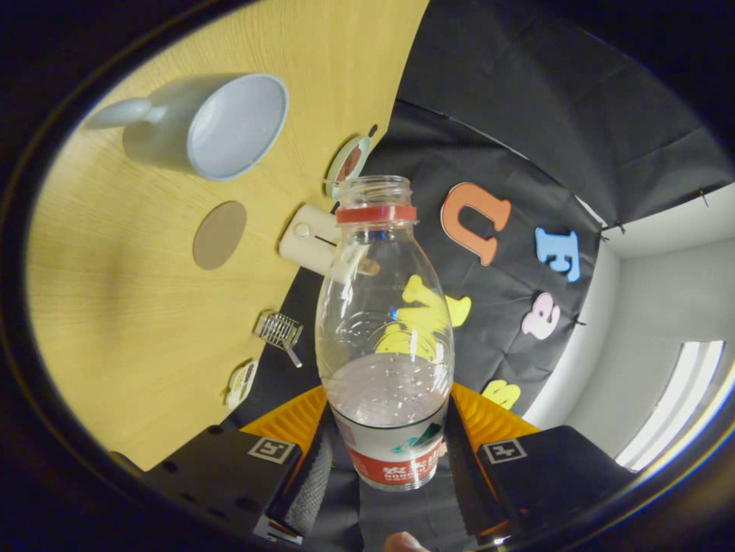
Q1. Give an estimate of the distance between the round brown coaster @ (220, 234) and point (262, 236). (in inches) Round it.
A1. 5 in

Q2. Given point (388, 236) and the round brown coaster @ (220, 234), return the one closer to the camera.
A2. Point (388, 236)

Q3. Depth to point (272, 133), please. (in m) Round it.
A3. 0.14 m

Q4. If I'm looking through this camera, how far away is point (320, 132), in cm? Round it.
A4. 39 cm

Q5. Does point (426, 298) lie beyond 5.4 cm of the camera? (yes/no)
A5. Yes

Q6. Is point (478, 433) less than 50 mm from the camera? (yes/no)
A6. No

